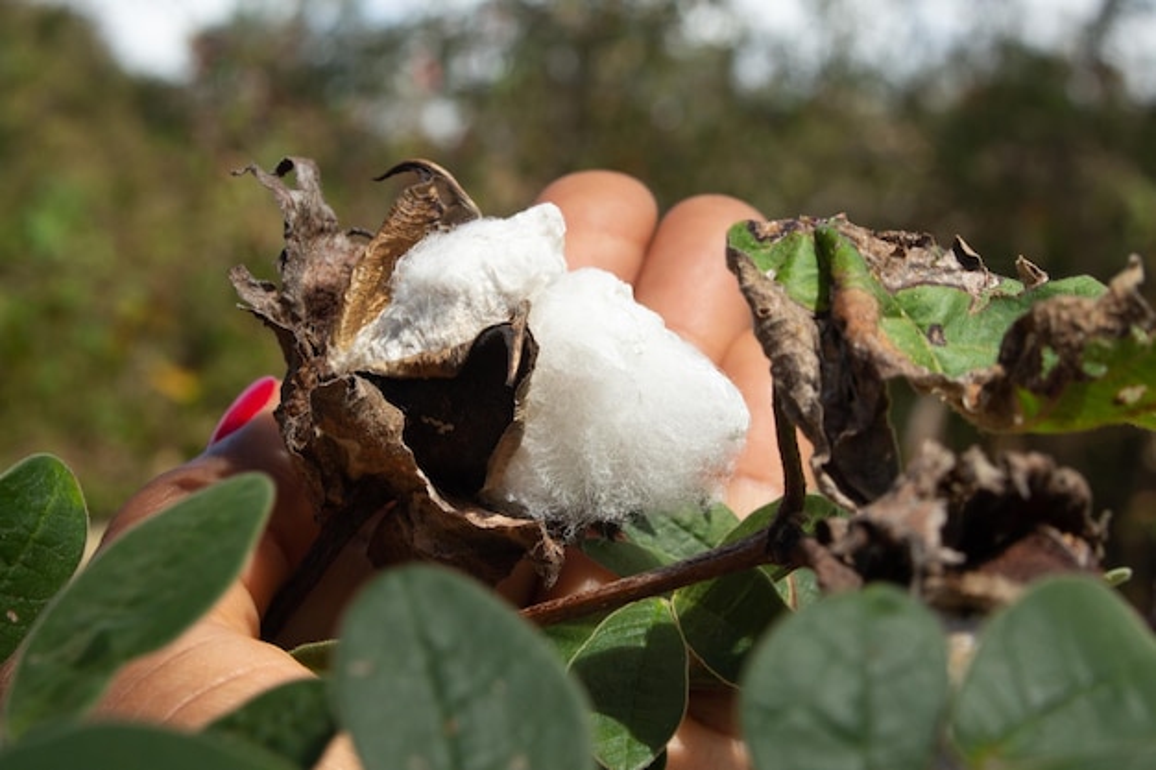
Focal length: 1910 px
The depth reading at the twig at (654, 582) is 26.7cm.
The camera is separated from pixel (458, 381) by 29.3cm.
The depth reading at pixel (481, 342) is 29.0cm.
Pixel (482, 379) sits 29.2cm from the camera.
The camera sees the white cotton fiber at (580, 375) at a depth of 29.5cm.
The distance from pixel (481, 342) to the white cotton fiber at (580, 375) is 1.7cm.
